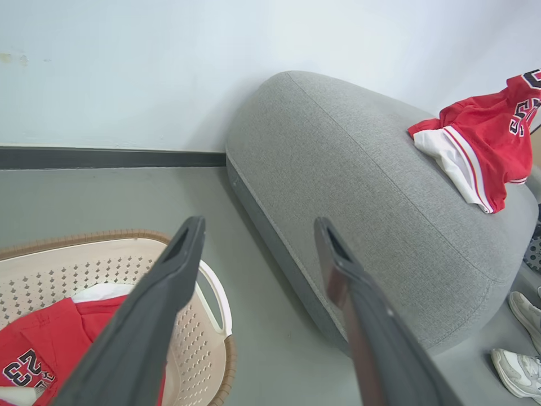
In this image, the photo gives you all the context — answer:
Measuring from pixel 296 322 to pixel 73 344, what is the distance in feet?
1.233

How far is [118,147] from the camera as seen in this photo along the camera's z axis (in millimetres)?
527

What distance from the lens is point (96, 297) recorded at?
0.336m

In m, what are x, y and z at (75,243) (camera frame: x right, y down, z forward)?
(-0.214, 0.045, 0.280)

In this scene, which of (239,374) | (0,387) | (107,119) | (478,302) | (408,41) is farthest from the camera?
(408,41)

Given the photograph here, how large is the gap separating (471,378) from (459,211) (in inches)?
21.94

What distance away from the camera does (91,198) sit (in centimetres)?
47.3

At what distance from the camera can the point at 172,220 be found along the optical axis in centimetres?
53.5

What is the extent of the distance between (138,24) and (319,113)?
0.308m

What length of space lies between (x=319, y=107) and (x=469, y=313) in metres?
0.363

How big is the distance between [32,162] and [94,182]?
103mm

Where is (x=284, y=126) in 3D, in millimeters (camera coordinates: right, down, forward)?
(25, -132, 477)

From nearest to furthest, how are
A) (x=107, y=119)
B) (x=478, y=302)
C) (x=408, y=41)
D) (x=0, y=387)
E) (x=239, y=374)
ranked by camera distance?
(x=0, y=387) → (x=478, y=302) → (x=239, y=374) → (x=107, y=119) → (x=408, y=41)

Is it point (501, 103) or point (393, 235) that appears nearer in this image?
point (393, 235)

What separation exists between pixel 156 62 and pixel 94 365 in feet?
1.657

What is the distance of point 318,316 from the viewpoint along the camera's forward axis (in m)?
0.469

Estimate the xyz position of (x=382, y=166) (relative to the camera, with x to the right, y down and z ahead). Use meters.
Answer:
(0.163, -0.053, 0.402)

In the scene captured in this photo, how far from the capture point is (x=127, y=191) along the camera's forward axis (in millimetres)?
524

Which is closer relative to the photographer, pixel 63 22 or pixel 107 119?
pixel 63 22

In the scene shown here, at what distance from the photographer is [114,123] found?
48.5cm

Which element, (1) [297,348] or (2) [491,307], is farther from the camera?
(1) [297,348]

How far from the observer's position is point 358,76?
0.731m

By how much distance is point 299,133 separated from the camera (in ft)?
1.507
